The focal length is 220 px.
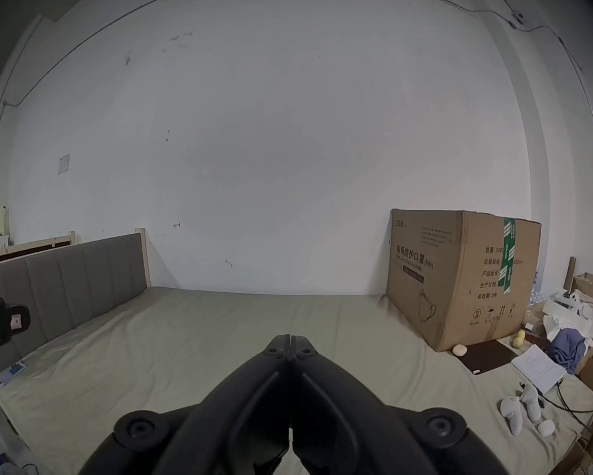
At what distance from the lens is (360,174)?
3.699 feet

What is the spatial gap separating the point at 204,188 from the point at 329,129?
2.528 ft

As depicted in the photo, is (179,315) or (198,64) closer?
(179,315)

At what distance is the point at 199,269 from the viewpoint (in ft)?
3.95

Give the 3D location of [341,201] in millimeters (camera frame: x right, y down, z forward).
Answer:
(242, -193, 1149)

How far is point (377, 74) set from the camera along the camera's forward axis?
104.0cm

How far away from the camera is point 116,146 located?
3.664ft

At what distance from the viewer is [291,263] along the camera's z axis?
1.19m

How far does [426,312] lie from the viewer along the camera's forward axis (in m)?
0.73

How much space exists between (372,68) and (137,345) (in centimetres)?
182.5

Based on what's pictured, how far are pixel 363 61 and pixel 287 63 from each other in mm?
469

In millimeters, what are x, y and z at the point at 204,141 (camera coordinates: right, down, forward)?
(-529, -561, 1120)

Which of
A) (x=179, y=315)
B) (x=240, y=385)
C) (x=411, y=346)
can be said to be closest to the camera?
(x=240, y=385)

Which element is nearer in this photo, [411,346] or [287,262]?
[411,346]

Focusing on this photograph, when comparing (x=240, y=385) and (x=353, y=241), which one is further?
(x=353, y=241)

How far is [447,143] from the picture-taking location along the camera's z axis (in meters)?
1.07

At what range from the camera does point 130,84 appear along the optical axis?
105.8cm

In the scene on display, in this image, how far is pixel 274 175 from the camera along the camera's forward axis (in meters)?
1.14

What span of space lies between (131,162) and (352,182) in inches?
55.72

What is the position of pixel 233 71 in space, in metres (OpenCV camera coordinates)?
(-0.373, -1.032, 1.062)

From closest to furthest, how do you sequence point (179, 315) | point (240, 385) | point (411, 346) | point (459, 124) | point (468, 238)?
point (240, 385) → point (468, 238) → point (411, 346) → point (179, 315) → point (459, 124)

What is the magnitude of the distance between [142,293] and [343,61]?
187.0 centimetres

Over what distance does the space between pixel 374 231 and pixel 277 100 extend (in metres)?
0.92
